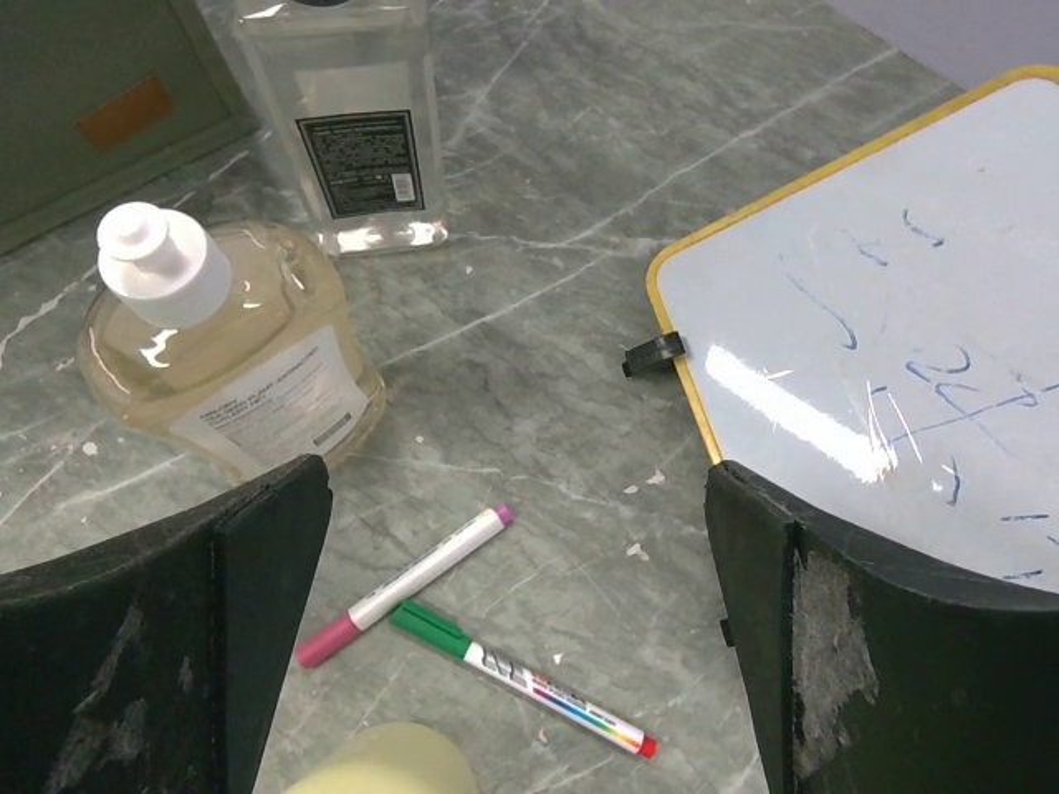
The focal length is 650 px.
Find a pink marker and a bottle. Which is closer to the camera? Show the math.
Pink marker: at (487, 525), depth: about 33.3 cm
Bottle: at (219, 348), depth: about 20.6 cm
Comparison: 20.6 < 33.3
Closer to the camera: bottle
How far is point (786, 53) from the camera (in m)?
0.473
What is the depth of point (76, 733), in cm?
6.6
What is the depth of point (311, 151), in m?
0.299
